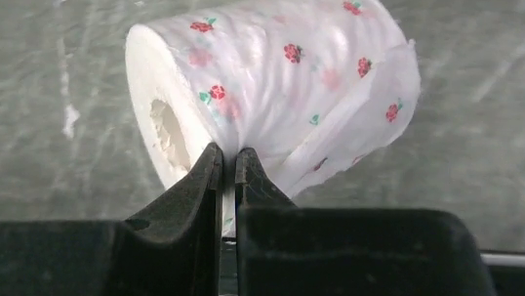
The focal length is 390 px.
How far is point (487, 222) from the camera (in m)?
0.347
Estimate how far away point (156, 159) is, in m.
0.212
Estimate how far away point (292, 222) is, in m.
0.035
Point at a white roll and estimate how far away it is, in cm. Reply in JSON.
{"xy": [302, 74], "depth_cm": 16.0}
